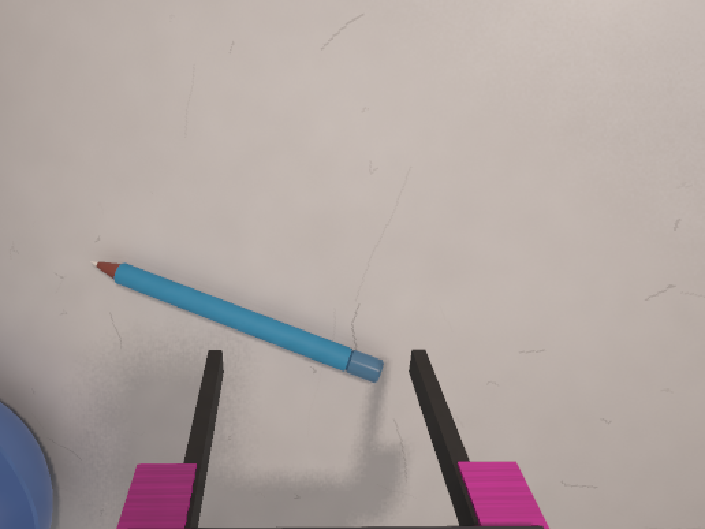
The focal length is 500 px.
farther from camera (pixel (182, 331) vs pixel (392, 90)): pixel (182, 331)
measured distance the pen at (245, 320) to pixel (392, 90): 0.109 meters
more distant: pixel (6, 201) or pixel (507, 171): pixel (6, 201)
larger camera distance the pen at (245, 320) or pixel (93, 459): pixel (93, 459)
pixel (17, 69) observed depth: 0.201 meters
